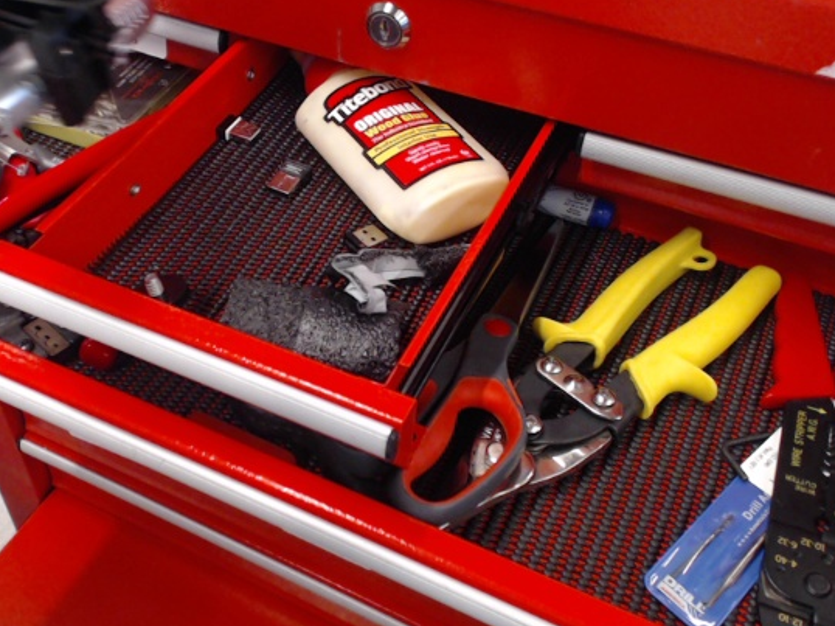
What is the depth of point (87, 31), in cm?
33.9
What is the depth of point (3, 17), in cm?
35.1
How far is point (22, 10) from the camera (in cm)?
34.8
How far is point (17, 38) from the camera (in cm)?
39.0
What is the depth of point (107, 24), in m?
0.333
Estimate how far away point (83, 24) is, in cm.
34.2
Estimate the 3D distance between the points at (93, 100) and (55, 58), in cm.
4.3
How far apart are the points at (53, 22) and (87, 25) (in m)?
0.012
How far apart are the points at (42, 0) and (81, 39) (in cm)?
2.0
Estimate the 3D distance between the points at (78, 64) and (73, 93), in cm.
1.2
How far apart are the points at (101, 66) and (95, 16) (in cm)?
4.7
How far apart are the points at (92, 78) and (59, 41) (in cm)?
4.0
